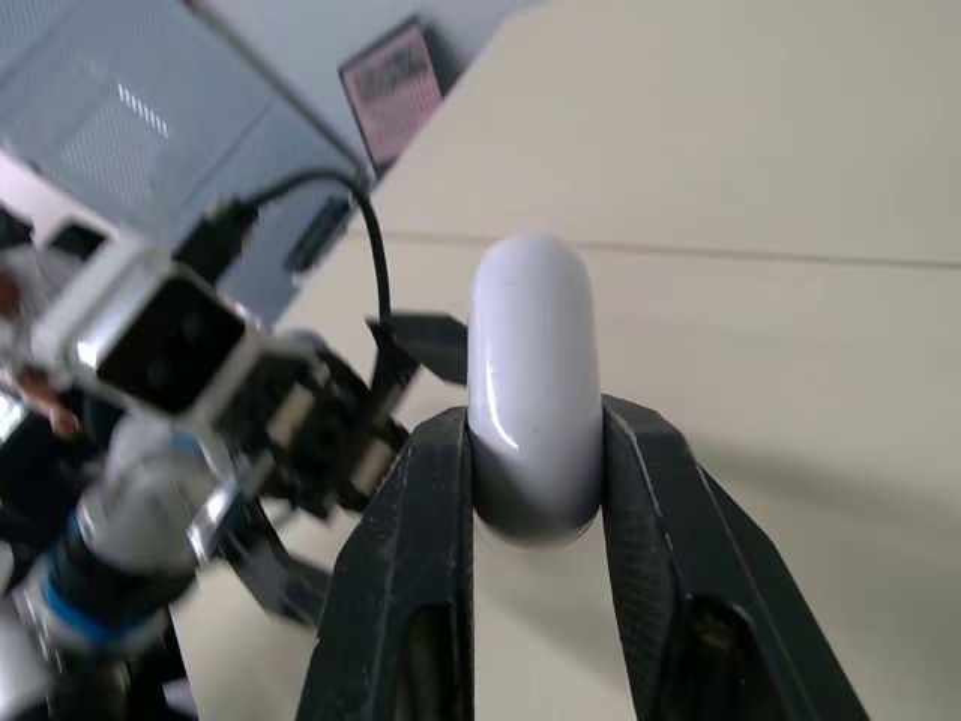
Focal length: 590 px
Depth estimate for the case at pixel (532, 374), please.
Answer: 87 mm
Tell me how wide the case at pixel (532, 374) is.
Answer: 20 mm
